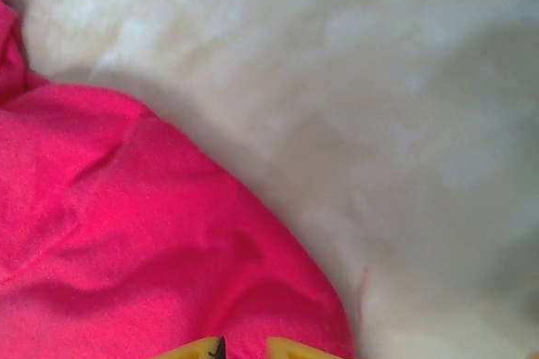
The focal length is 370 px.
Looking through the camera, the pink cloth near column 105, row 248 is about 15 cm away.
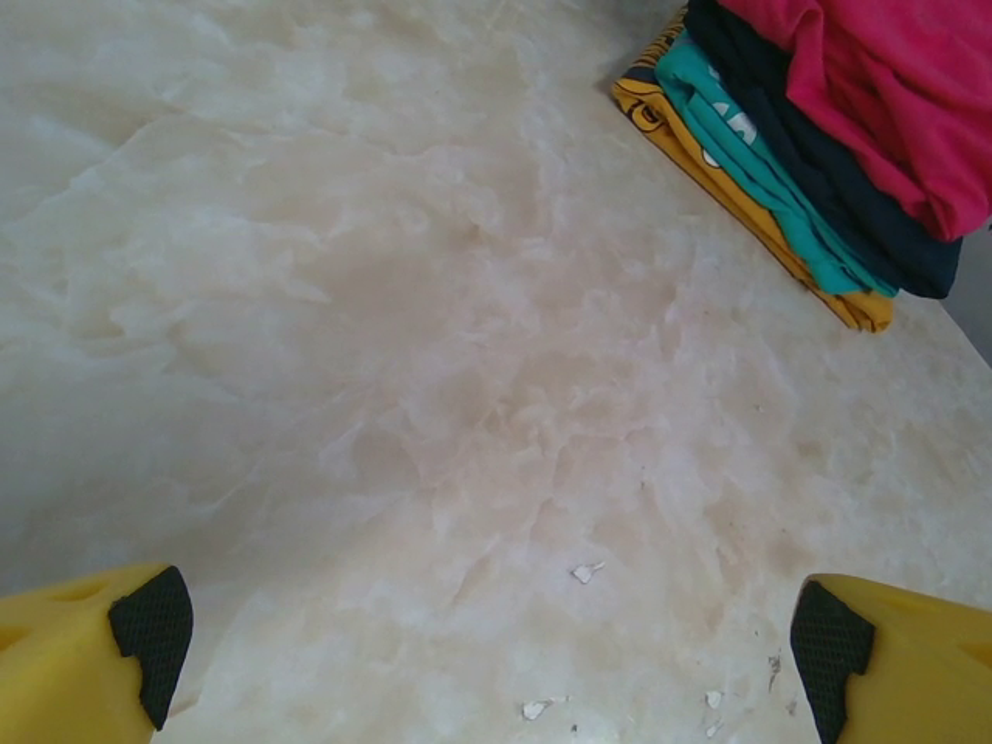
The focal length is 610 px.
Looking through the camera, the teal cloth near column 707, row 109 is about 35 cm away.
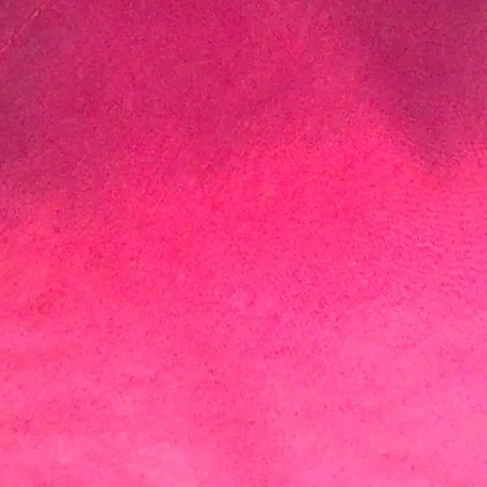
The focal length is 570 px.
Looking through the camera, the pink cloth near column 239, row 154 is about 11 cm away.
